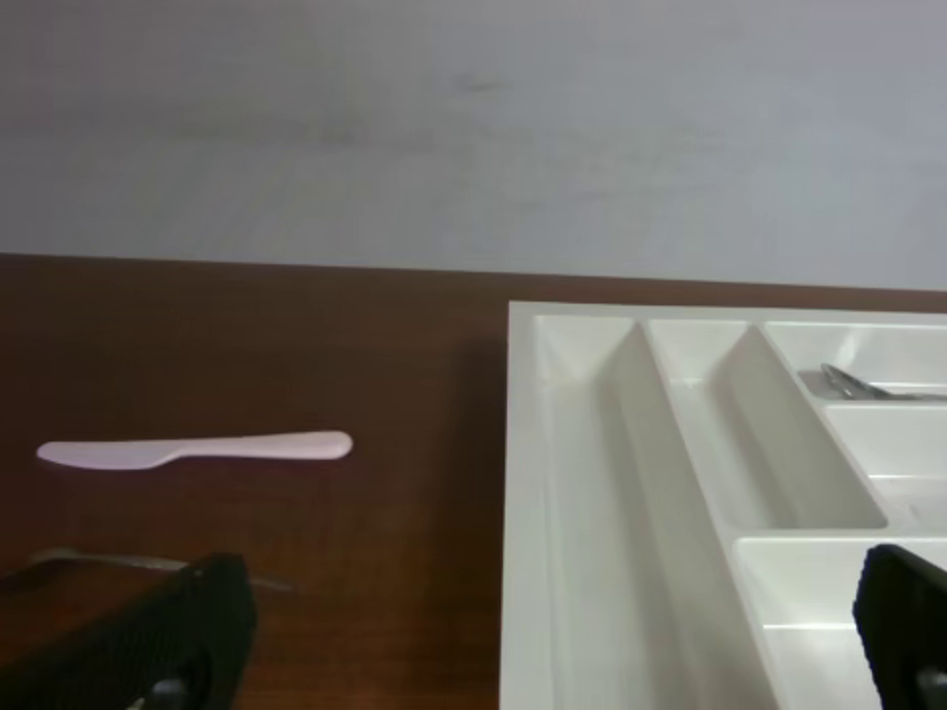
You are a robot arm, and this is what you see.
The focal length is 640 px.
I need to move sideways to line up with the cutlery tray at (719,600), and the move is 6.6 cm right.
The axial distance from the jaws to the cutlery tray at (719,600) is 12.2 cm.
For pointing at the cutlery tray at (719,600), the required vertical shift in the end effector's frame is down.
